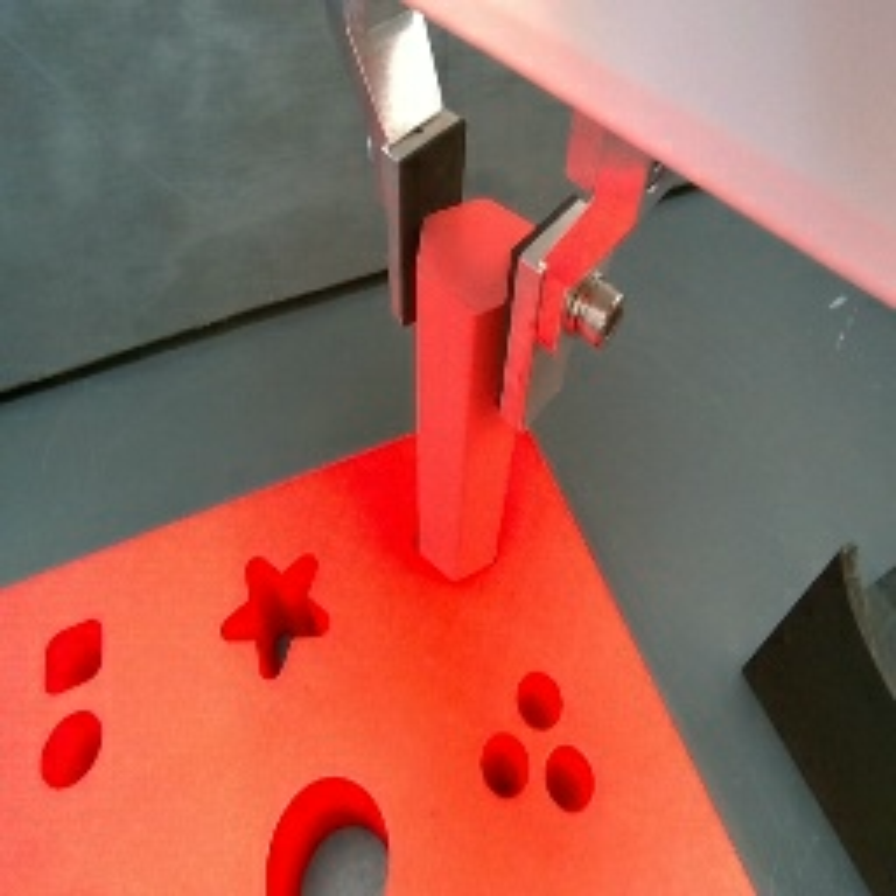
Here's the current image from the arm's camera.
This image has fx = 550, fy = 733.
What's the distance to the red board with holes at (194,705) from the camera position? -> Its depth is about 0.180 meters.
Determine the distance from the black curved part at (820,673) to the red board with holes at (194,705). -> Looks like 0.221 meters.
